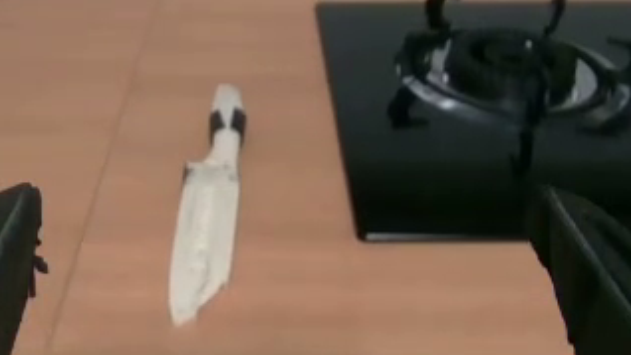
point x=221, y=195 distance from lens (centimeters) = 44.1
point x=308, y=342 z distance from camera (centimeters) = 37.4
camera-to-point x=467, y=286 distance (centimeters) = 41.1
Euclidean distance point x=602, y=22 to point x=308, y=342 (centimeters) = 51.3
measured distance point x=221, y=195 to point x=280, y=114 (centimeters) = 12.7
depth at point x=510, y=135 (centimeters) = 54.0
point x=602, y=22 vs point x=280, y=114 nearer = point x=280, y=114
